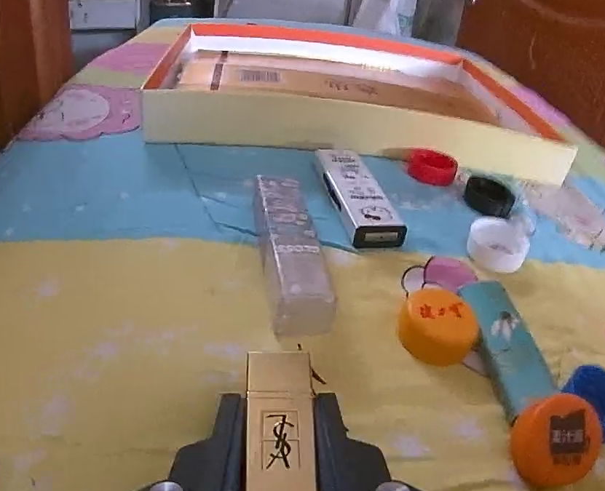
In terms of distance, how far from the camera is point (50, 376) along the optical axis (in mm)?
121

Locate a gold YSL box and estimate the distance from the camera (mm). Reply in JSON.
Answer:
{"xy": [280, 454], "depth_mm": 98}

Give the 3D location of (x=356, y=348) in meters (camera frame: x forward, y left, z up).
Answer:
(0.150, -0.019, -0.035)

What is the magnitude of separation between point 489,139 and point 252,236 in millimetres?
178

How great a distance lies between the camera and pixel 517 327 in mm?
155

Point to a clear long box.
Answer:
[295,255]

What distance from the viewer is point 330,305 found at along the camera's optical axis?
0.480 feet

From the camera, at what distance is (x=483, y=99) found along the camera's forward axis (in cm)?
40.7

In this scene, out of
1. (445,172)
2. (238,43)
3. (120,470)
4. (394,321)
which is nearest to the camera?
(120,470)

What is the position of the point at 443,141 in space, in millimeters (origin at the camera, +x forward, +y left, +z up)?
(271, -89, 67)

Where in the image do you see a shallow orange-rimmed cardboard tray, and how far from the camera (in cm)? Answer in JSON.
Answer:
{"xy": [344, 123], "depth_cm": 25.9}

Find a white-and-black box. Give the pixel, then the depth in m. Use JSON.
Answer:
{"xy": [360, 208], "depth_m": 0.204}

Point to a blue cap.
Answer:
(600, 401)

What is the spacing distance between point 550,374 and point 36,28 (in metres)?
0.404

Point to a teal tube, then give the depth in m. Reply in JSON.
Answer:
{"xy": [508, 348], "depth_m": 0.148}

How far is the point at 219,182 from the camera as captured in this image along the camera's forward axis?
0.740ft

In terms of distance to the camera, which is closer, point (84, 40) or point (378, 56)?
point (378, 56)

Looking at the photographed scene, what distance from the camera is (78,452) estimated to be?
10.3cm

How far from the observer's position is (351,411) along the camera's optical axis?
13.0 cm

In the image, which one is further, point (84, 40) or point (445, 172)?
point (84, 40)

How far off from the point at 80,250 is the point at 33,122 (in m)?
0.162

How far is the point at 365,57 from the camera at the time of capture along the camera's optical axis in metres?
0.446

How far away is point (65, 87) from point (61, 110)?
61mm
